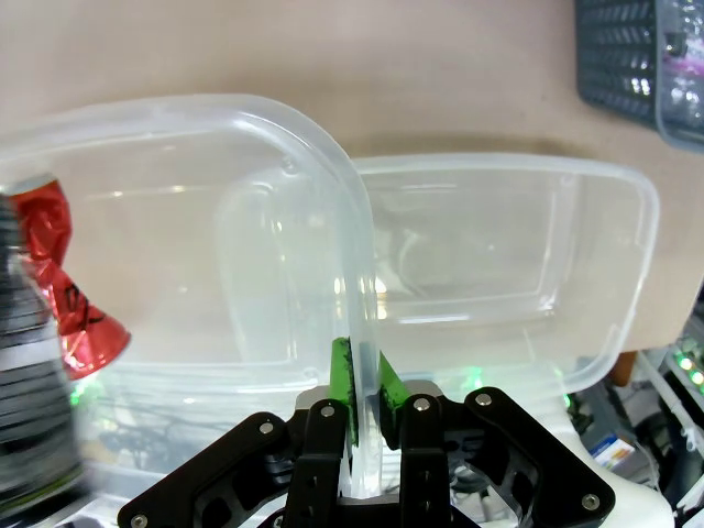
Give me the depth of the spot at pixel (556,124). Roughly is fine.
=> 0.30 meters
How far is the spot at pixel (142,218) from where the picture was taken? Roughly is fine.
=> 0.31 meters
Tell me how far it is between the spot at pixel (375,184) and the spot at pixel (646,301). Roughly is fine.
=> 0.37 meters
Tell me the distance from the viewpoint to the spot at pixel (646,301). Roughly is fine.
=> 0.40 meters
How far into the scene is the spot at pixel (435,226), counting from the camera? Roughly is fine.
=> 0.35 meters
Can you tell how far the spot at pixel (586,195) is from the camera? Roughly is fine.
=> 0.33 meters
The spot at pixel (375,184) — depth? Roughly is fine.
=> 0.33 meters
